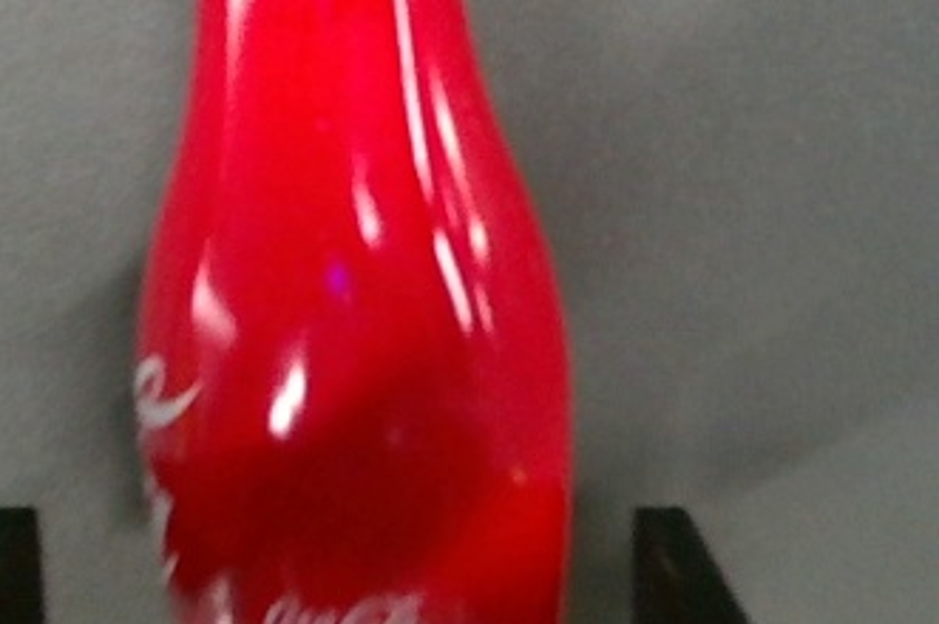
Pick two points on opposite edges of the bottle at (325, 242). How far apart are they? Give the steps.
Real size ~ 4.5 cm
Edge pixels: (154, 242), (540, 242)
Size in pixels = 540 - 154 = 386 px
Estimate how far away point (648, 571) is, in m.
0.13
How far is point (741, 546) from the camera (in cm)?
16.9
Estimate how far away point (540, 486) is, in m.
0.13
